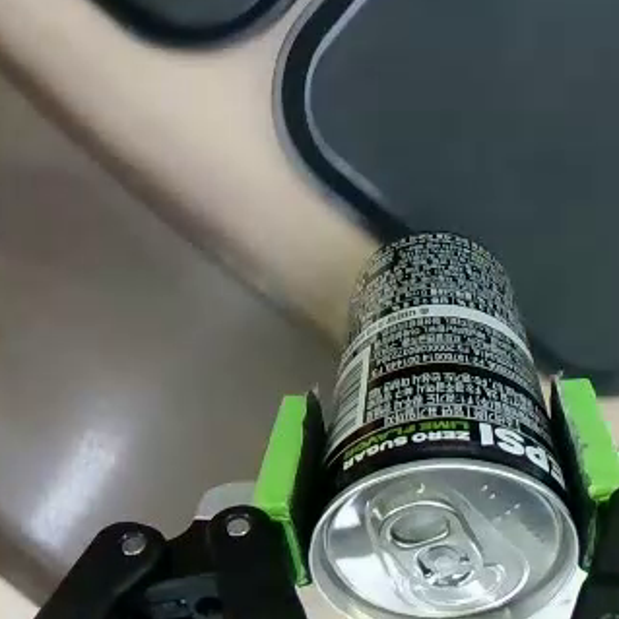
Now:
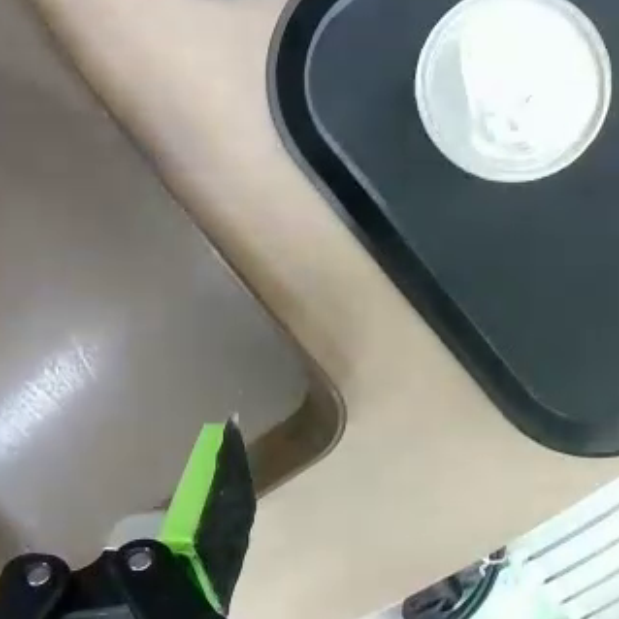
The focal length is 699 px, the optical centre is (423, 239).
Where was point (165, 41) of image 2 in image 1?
[173, 103]
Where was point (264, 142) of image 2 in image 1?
[282, 176]
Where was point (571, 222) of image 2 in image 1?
[564, 189]
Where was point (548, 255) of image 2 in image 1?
[551, 222]
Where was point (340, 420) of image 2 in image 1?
hidden
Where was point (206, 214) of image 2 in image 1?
[241, 251]
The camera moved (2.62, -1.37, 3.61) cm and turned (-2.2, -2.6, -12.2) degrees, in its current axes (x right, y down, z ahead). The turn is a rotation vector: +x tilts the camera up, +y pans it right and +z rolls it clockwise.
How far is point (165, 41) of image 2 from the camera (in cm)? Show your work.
Same point in image 1: (173, 103)
Lens distortion: too large to triangulate
Estimated depth ≈ 29.7 cm
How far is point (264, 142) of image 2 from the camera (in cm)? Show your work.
Same point in image 1: (282, 176)
Lens distortion: small
Without the rotation = (282, 176) rotated by (2.2, 2.6, 12.2) degrees = (333, 125)
Shift in x = 333 - 264 = 69 px
Pixels from centre = 333 - 423 = -90 px
Depth = (focal length · move right - pixels from centre · move ahead) / shift = (699 · 2.62 - (-90) · 3.61) / 69 = (1831.38 - (-324.9)) / 69 = 2156.28 / 69 = 31.3 cm
